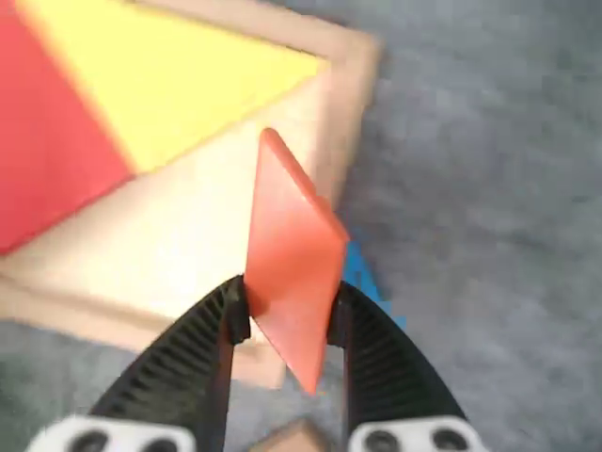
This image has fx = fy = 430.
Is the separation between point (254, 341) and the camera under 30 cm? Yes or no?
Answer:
Yes.
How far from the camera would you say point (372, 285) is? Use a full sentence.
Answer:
The estimated depth of point (372, 285) from the camera is 14.5 cm.
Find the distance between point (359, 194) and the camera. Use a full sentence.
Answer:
Point (359, 194) has a depth from the camera of 14.3 cm.
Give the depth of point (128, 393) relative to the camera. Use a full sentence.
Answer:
Point (128, 393) lies at roughly 8.2 cm from the camera.
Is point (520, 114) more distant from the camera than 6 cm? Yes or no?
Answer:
Yes.
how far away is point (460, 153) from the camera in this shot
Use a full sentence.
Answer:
The camera is separated from point (460, 153) by 13.8 cm.
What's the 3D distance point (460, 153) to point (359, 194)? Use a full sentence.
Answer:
In the real scene, point (460, 153) and point (359, 194) are separated by 3.5 cm, point to point.
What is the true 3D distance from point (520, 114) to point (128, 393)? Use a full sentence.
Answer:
The straight-line distance between point (520, 114) and point (128, 393) is 13.3 cm.
